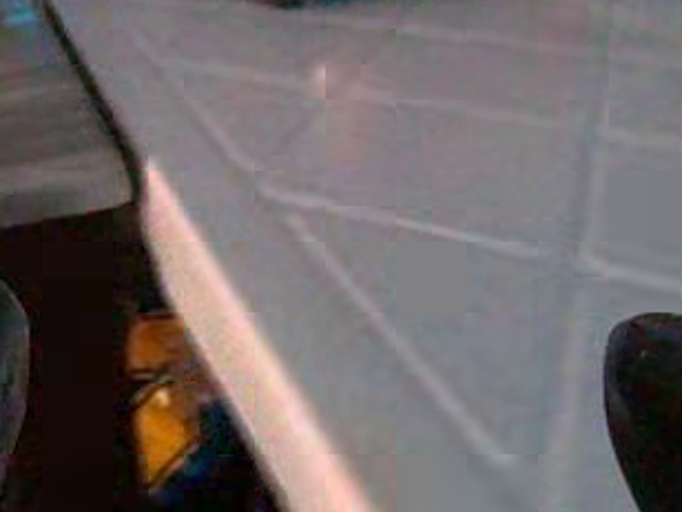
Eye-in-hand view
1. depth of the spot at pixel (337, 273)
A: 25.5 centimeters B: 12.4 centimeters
A
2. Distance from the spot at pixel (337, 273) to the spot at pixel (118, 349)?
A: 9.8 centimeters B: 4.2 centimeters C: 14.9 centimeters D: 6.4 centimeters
C
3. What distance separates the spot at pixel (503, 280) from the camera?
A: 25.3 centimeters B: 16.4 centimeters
A
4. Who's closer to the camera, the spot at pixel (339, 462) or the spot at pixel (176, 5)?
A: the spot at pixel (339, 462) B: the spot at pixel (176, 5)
A
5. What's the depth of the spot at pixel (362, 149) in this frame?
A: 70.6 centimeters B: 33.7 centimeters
B
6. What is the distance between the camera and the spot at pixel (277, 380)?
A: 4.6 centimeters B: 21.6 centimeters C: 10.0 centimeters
B
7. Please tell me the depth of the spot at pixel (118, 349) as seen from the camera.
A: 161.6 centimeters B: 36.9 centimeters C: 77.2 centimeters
B
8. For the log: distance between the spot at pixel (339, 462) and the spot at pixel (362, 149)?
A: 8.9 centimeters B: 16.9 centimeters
B
